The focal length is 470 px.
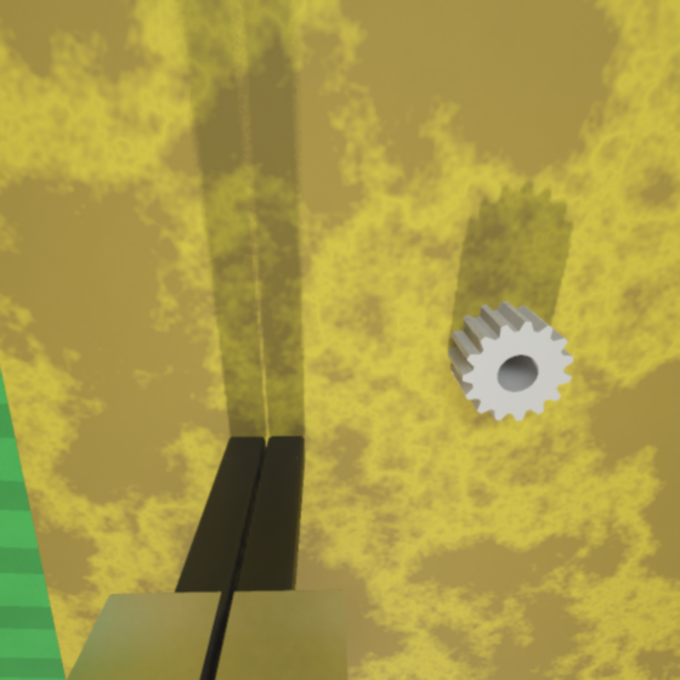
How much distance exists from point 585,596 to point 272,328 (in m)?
0.17

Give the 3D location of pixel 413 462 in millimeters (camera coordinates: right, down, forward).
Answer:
(26, 43, 165)

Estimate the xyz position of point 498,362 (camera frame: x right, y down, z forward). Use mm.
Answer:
(44, 6, 132)

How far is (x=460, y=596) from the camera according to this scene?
0.19 meters

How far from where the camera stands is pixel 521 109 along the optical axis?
123 millimetres

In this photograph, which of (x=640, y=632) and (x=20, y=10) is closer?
(x=20, y=10)

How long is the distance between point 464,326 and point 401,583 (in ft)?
0.37

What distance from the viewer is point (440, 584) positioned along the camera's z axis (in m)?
0.19

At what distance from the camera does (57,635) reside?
19.3 centimetres

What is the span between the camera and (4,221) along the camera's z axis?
129mm

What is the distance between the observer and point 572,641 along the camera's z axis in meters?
0.21

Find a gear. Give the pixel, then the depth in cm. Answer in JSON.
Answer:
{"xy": [517, 372], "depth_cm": 14.3}

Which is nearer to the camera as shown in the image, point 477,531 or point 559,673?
point 477,531

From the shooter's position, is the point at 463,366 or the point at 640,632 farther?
the point at 640,632

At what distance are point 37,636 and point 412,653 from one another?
15.7 centimetres

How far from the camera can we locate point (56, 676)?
0.663 feet

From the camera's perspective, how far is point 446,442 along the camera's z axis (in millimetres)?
163

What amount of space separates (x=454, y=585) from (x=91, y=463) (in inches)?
5.77
